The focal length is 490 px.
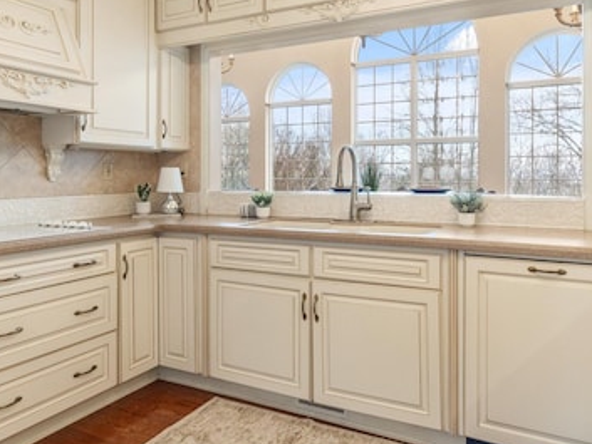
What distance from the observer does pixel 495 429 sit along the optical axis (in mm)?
2032

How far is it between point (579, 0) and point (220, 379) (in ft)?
8.61

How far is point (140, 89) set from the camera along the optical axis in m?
2.92

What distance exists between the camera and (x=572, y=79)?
12.7 ft

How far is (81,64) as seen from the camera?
2.44 metres

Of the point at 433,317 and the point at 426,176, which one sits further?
the point at 426,176

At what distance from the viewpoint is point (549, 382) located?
1.92m

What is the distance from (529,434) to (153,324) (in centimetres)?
191

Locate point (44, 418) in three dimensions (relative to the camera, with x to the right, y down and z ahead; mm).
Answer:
(-1109, 853, 2252)

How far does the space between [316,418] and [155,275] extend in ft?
3.77

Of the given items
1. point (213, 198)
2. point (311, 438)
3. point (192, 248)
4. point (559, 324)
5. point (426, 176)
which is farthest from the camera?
point (426, 176)

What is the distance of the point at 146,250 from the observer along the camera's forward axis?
8.94 feet

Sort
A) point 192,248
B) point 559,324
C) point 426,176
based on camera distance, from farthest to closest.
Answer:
point 426,176 > point 192,248 > point 559,324

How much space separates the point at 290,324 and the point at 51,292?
1.11m

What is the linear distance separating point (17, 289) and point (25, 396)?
1.54ft

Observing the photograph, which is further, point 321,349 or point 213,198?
point 213,198

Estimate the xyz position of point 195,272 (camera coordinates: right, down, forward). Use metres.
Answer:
(-0.55, 0.26, 2.71)

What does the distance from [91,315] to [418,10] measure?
224 centimetres

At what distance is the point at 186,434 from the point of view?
2320 millimetres

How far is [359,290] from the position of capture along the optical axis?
226 cm

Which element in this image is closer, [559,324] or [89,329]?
[559,324]

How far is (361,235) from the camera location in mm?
2189

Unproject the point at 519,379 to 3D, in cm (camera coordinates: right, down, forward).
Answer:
(88, 61, 197)
